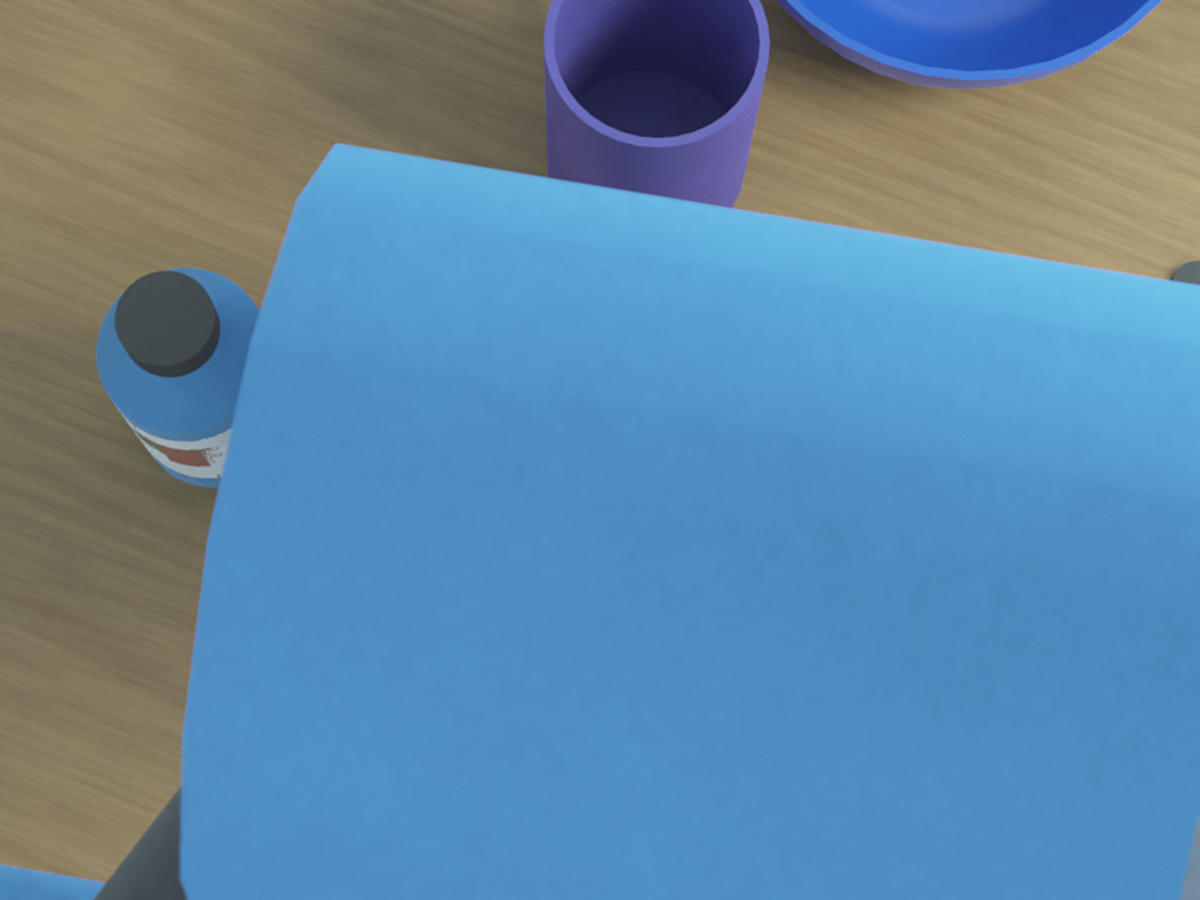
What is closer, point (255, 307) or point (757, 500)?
point (757, 500)

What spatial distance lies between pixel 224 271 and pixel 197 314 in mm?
122

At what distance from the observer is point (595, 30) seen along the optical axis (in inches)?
31.27

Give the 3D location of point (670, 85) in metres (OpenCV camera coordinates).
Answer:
(0.025, -0.130, 0.842)

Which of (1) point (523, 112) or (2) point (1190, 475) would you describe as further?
(1) point (523, 112)

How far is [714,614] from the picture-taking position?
242 millimetres

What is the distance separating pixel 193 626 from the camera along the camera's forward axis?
2.615 feet

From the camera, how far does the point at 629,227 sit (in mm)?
270

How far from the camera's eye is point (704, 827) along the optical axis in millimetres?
246

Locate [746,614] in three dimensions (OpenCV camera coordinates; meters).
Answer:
(0.015, 0.017, 0.242)

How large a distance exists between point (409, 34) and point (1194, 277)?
0.293 m

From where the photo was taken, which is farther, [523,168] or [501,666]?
[523,168]

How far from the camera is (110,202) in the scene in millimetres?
833

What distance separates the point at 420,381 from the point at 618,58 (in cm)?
59.5

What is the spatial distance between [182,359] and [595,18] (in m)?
0.188

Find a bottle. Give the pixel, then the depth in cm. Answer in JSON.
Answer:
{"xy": [179, 366], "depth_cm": 70.7}

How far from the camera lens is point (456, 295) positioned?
255 mm

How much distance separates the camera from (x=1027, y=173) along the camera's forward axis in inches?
33.07
